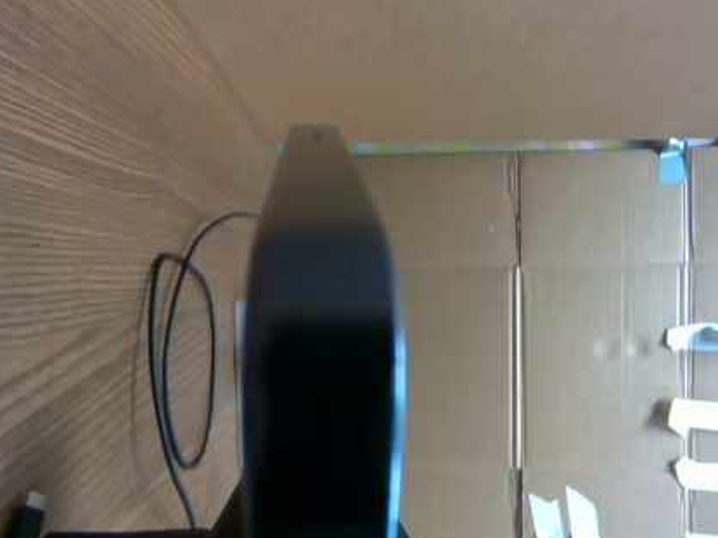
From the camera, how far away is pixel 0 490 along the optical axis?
0.219m

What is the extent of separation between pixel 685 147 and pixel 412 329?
0.595m

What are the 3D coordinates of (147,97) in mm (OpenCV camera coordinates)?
(-154, -125, 401)

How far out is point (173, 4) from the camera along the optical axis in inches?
18.21

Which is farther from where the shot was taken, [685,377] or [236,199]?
[685,377]

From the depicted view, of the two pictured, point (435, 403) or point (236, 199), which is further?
point (435, 403)

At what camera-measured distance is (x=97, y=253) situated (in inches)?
12.39

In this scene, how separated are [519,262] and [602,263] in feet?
0.493

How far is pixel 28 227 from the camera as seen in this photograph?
0.247 m

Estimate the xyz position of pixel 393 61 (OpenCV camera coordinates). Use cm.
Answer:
(3.8, -23.4, 64.2)

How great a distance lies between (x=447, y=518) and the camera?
106.9 centimetres

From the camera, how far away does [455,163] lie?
3.501 feet

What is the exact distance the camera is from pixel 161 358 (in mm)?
409

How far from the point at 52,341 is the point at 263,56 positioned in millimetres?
430

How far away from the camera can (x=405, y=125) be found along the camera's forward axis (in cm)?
90.8

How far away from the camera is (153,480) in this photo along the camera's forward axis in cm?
38.6

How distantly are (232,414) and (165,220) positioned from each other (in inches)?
11.29

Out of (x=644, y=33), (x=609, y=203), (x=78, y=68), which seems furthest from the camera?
(x=609, y=203)

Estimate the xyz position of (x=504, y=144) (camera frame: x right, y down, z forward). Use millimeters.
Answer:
(264, -228, 1056)

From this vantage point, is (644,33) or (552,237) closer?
(644,33)

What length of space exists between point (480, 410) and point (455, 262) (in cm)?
28.3

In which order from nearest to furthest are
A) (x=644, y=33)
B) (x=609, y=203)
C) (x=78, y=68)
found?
(x=78, y=68) < (x=644, y=33) < (x=609, y=203)

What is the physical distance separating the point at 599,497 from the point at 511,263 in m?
0.468
